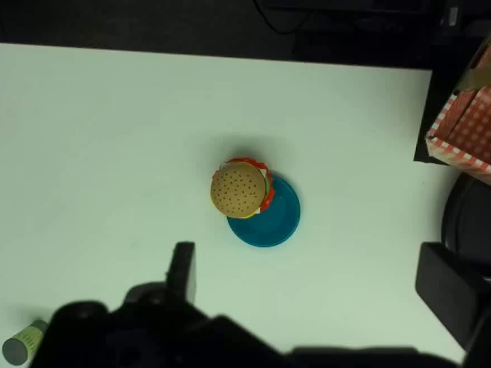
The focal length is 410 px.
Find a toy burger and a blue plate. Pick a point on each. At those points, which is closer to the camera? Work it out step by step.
Toy burger: at (242, 184), depth ≈ 48.1 cm
Blue plate: at (264, 229), depth ≈ 55.2 cm
Compare the depths: 48.1 < 55.2
Closer: toy burger
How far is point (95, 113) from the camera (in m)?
0.59
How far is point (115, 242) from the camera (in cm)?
61.4
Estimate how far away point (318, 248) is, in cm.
54.5
